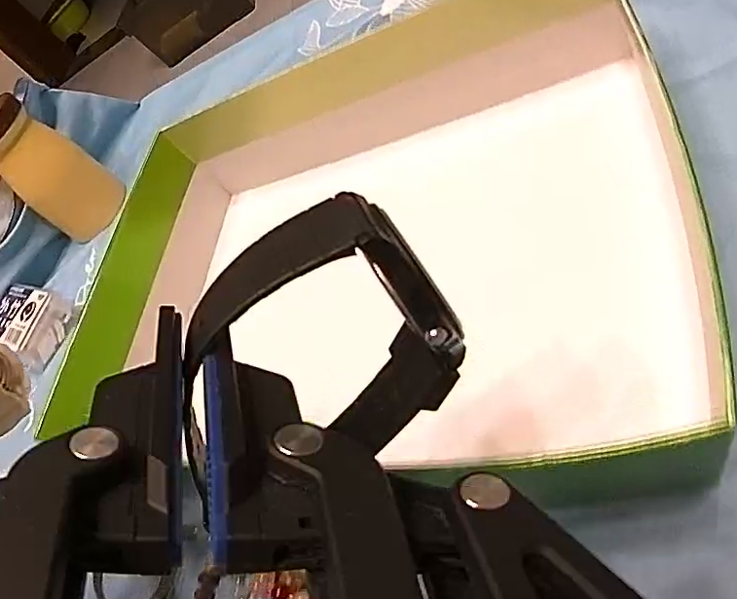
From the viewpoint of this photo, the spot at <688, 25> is 0.25 metres away.
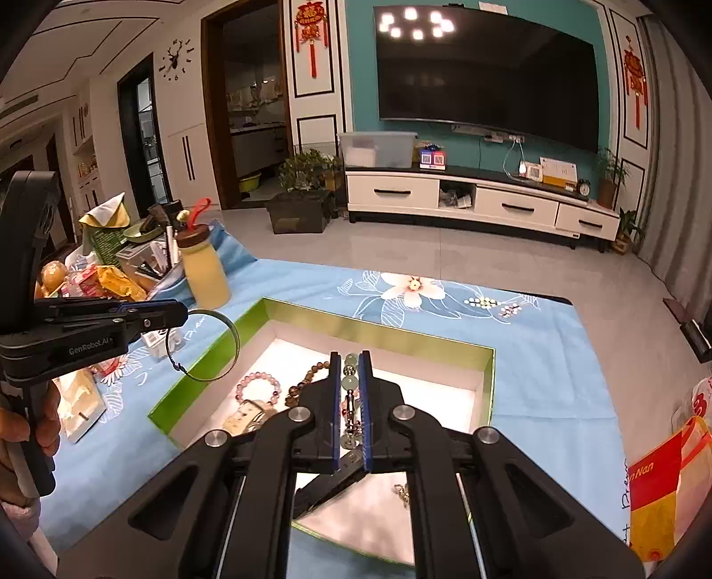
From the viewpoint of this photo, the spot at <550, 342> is 0.32 metres away.
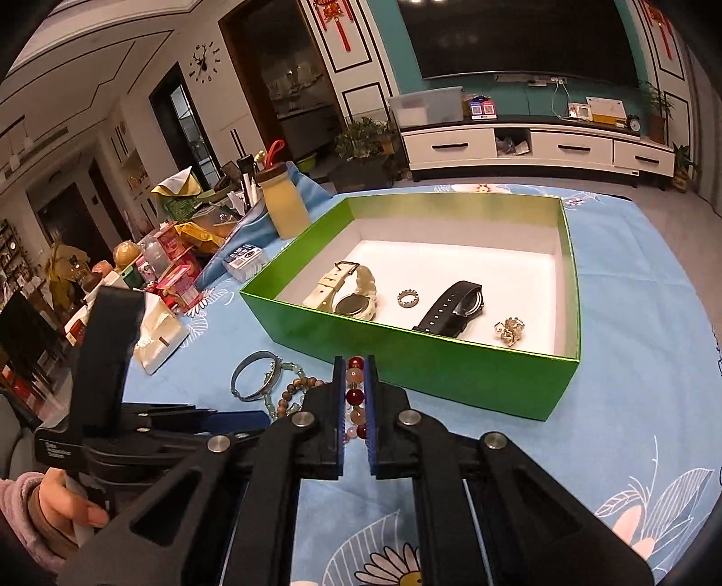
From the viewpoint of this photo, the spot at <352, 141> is 1.80 metres away.
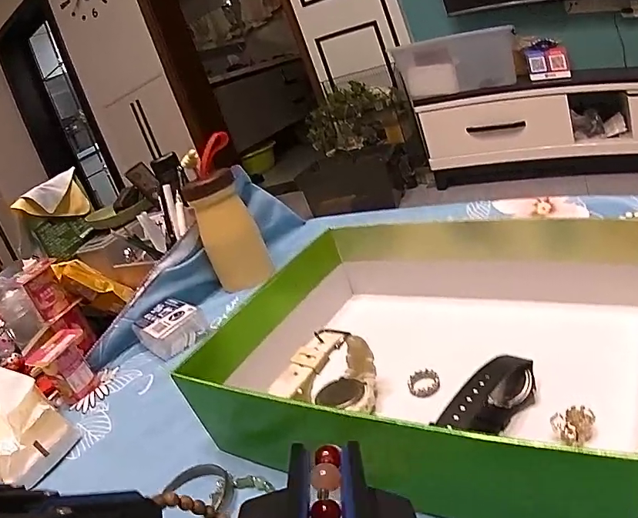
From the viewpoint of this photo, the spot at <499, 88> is 1.62 metres away.
